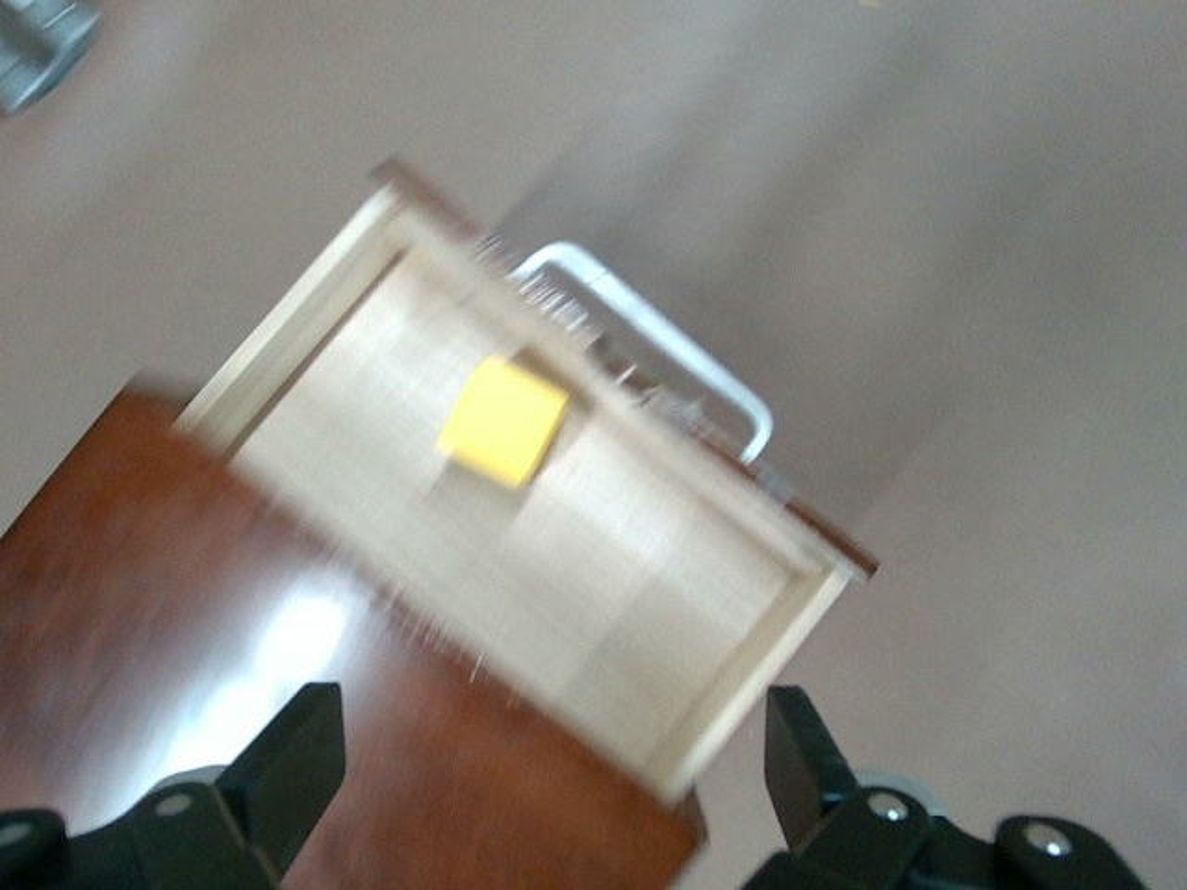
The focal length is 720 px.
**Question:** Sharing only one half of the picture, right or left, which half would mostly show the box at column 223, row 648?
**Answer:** Left.

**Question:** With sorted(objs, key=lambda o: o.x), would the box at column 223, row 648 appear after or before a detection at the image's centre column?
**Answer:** Before.

